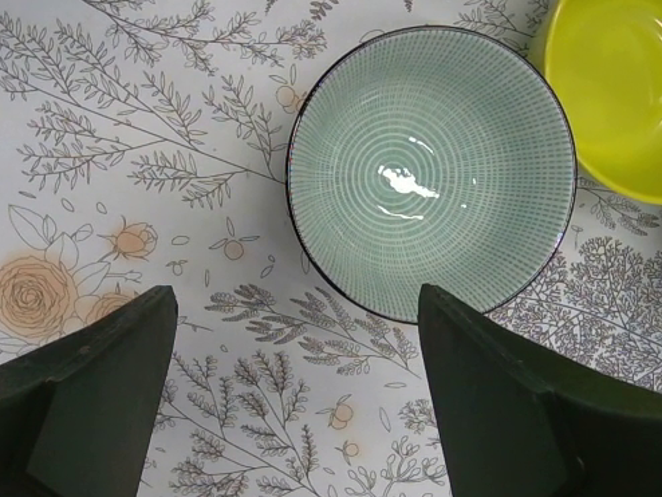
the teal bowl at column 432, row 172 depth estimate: 237mm.
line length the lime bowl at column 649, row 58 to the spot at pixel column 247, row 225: 208mm.
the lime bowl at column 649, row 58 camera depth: 255mm.
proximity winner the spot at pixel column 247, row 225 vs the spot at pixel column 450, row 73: The spot at pixel column 450, row 73.
